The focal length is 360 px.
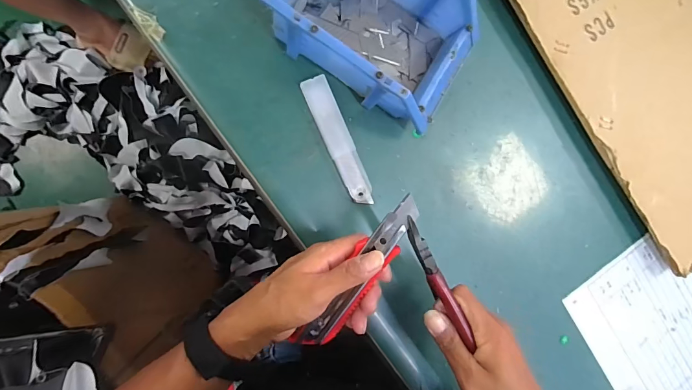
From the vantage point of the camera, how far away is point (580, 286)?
1.358 feet

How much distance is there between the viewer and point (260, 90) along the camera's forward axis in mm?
347

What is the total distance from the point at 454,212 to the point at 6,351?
1.857 ft

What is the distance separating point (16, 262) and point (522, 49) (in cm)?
71.0

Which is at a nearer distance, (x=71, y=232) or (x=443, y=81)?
(x=443, y=81)

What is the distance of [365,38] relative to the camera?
1.180ft

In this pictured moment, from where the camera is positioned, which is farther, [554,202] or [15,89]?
[15,89]

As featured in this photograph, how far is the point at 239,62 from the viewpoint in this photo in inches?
13.58

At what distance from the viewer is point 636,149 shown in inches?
15.71

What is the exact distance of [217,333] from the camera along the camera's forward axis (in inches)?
11.13

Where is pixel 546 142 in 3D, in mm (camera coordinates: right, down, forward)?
(216, -56, 392)

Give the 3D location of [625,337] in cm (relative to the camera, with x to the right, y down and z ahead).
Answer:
(32.3, 16.5, 42.2)

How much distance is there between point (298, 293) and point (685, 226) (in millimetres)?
440

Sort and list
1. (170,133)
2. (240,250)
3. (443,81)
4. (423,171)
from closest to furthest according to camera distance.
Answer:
(443,81) → (423,171) → (170,133) → (240,250)

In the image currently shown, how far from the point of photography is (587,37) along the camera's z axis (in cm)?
39.4

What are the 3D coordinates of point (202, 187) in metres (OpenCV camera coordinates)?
(-0.355, -0.018, 0.895)

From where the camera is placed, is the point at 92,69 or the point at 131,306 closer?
the point at 131,306

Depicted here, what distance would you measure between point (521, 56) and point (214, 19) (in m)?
0.316

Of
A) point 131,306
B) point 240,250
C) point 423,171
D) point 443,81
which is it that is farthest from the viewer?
point 240,250

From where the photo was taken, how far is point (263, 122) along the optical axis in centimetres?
34.7

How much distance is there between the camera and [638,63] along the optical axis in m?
0.403

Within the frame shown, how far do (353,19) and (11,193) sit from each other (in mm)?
1063

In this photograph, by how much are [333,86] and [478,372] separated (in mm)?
275
